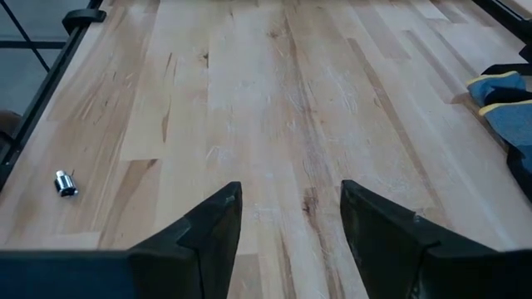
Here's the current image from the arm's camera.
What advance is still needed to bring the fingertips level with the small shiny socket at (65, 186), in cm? 12.0 cm ahead.
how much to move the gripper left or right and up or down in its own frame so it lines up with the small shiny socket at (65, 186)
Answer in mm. Shift 192 mm to the left and 61 mm down.
